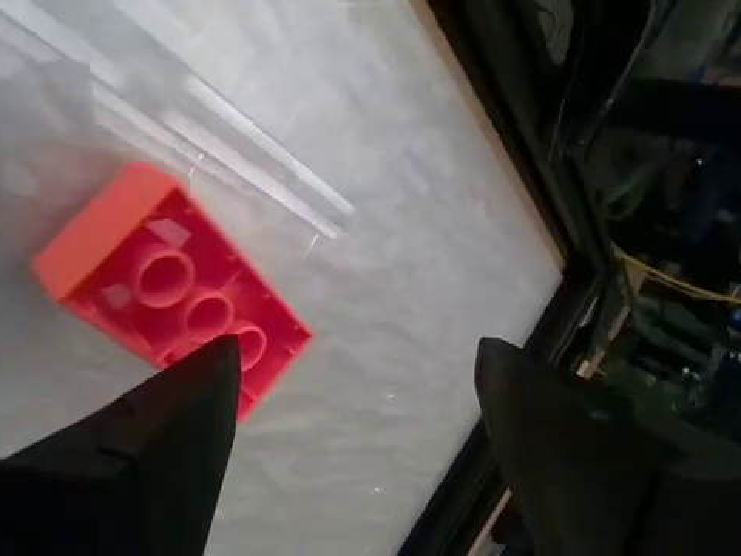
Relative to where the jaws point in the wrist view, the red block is 2 cm up.
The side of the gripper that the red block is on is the left.
